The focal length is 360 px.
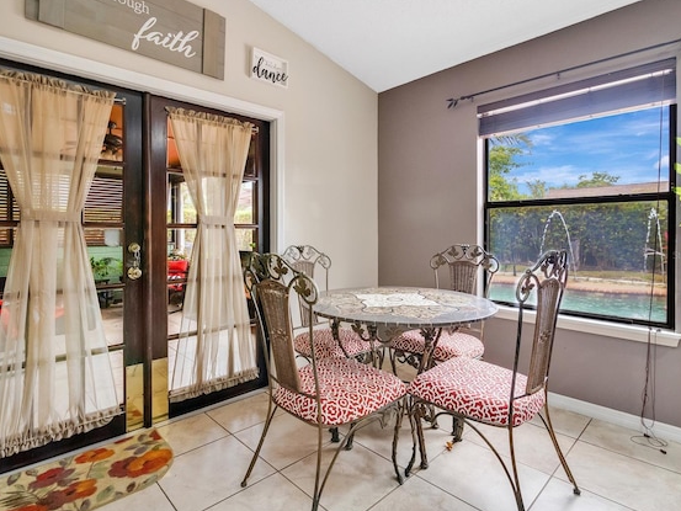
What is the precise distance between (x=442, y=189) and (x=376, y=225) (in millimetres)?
778

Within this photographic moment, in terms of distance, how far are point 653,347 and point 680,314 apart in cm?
25

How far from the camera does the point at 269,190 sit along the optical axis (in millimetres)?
2817

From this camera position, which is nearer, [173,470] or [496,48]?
[173,470]

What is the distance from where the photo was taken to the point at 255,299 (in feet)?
5.64

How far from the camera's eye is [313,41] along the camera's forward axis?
2946 mm

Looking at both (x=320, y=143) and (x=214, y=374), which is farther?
(x=320, y=143)

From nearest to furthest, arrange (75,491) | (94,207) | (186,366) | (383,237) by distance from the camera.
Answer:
(75,491) → (94,207) → (186,366) → (383,237)

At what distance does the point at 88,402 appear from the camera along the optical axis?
1.98 metres

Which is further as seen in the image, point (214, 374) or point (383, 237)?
point (383, 237)

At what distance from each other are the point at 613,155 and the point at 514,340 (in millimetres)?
1467

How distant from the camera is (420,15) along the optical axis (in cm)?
254

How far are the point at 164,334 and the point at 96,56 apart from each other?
167 centimetres

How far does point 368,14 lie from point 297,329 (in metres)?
2.37

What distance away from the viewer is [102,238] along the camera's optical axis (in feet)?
6.78

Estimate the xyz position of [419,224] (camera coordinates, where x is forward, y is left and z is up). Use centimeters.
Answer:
(340, -72, 29)

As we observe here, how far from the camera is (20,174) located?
5.72 feet

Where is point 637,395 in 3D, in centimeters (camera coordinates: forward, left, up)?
(238, -185, -88)

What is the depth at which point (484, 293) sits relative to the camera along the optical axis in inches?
123

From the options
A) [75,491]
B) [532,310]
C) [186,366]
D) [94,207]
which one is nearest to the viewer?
[75,491]

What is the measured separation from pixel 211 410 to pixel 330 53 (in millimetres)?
2978

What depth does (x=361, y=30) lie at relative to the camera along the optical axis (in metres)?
2.74

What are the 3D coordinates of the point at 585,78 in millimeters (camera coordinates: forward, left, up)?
(2501, -1622, 1180)
